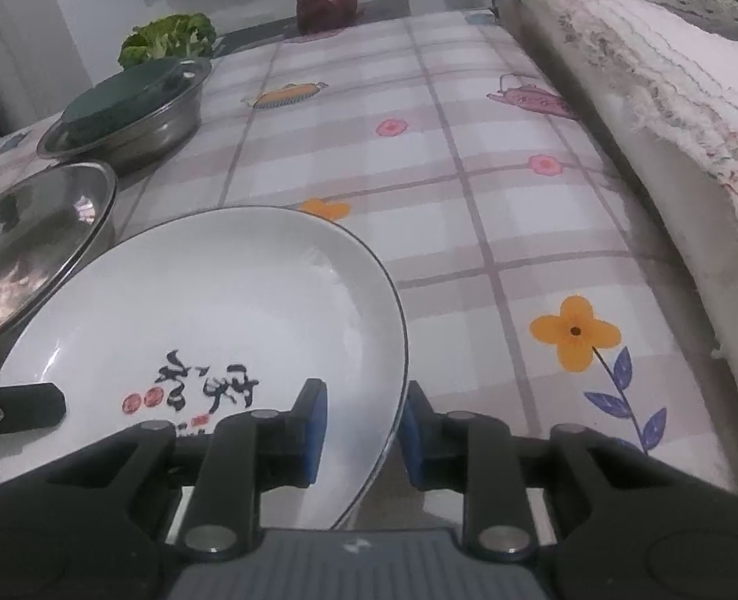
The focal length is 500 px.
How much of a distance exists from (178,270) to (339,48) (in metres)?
0.376

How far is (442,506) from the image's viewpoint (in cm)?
14.6

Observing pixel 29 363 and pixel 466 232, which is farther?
pixel 466 232

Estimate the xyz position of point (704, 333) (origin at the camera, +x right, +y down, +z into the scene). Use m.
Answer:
(0.142, 0.016, 0.177)

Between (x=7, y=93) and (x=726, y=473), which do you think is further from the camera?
(x=7, y=93)

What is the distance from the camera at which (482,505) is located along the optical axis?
67 millimetres

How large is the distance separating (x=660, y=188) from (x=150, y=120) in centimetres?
33.7

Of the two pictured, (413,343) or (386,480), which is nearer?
(386,480)

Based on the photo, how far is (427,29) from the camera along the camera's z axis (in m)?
0.475

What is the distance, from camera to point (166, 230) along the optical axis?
0.672 ft

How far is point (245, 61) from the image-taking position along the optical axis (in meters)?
0.512

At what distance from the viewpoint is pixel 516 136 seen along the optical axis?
0.292 m

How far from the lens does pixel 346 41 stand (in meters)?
0.492

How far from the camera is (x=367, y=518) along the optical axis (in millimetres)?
140

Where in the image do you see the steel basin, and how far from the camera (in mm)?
[9, 262], 309 mm

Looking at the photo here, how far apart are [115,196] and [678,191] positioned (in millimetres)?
308

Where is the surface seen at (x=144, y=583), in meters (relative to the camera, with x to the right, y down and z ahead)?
(-0.025, 0.032, 0.046)

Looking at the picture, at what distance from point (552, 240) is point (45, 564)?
228 mm
